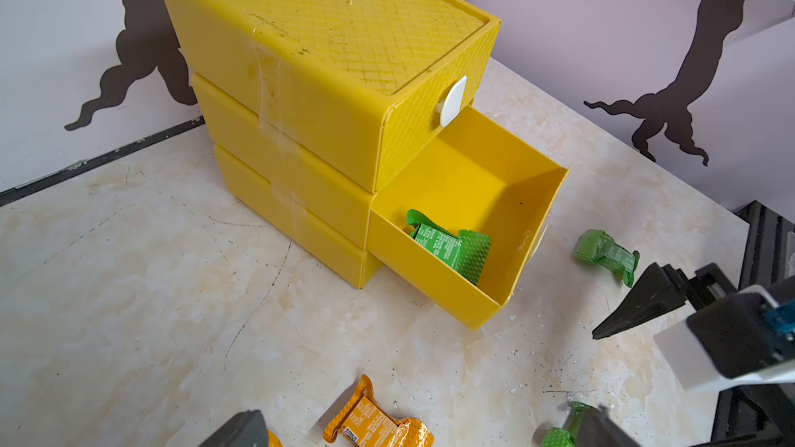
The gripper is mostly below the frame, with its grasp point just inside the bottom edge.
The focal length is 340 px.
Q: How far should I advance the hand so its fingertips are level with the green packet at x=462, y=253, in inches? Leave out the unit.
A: 8.4
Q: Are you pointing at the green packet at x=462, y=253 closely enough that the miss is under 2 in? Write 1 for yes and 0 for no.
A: 0
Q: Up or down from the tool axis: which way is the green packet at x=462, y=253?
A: down
